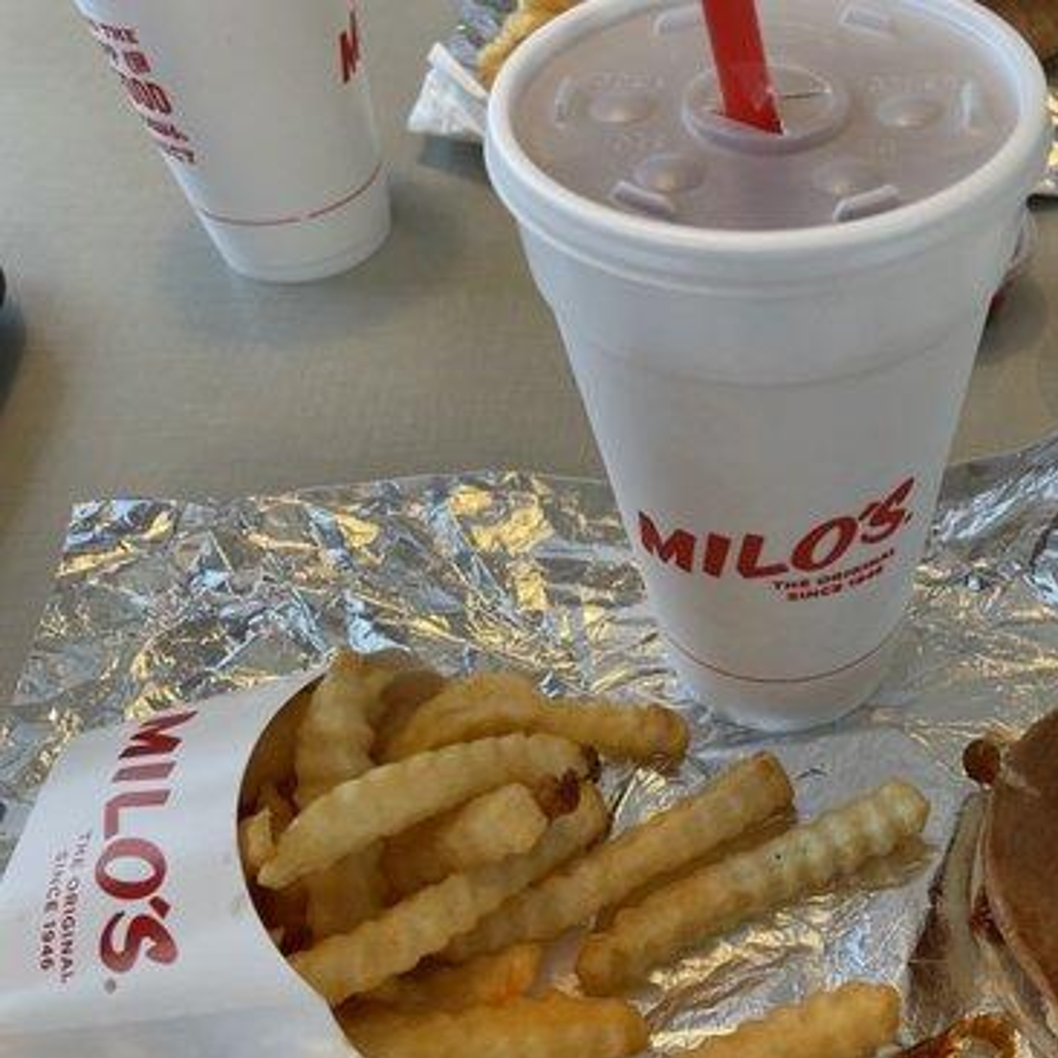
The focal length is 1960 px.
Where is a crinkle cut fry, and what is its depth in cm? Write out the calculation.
Pixel: (637, 857)
Endpoints: (446, 958), (784, 776)
Apparent size = sqrt((784 - 446)**2 + (958 - 776)**2) = 384 px
Physical size ~ 8.1 cm
Depth = focal length * physical size / apparent size = 1960 * 8.1 / 384 = 41.3 cm
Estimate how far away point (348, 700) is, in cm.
41.3
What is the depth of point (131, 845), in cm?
39.7
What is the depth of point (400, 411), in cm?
55.4
